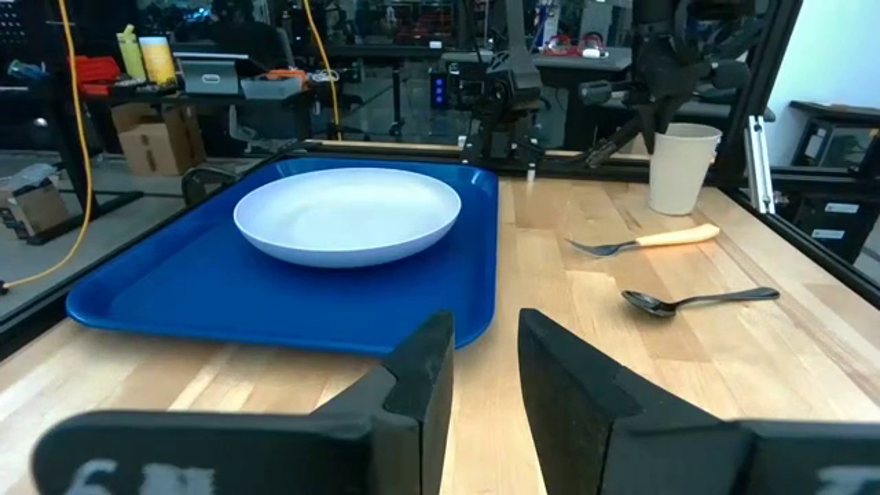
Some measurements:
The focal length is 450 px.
Give your best guess for how wide the beige cup at (685, 146) is. (Unit: cm)
Answer: The beige cup at (685, 146): about 7.4 cm.
I'd like the distance from the camera to the spoon at (662, 308). (Unit: cm)
Answer: Somewhere near 38.3 cm.
Tell me how far into the scene the beige cup at (685, 146) sits, measured from the camera. (Unit: cm)
Answer: 56.2 cm.
